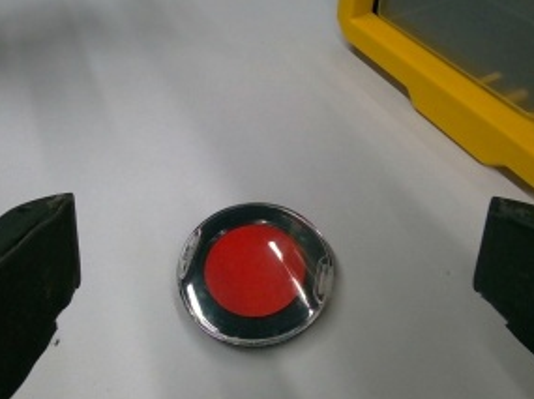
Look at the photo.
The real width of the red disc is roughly 3.9 cm.
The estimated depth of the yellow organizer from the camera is 17.9 cm.
